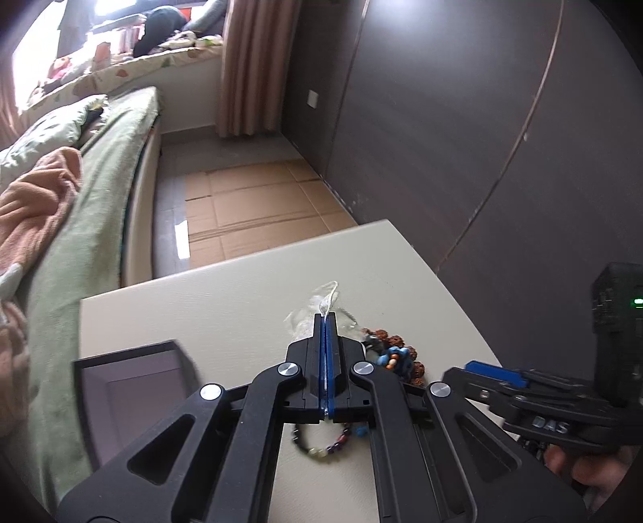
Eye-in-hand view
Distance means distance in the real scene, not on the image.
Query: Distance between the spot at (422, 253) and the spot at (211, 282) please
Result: 69.7 centimeters.
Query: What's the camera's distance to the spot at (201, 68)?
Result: 103.7 centimeters.
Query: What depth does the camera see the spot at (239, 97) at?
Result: 118.3 centimeters.
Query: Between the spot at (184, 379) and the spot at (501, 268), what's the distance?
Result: 68.1 centimeters.
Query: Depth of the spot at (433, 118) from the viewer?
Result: 59.0 centimeters.
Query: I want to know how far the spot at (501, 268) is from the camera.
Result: 51.8 centimeters.
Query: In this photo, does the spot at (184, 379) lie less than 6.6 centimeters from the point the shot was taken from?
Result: No.
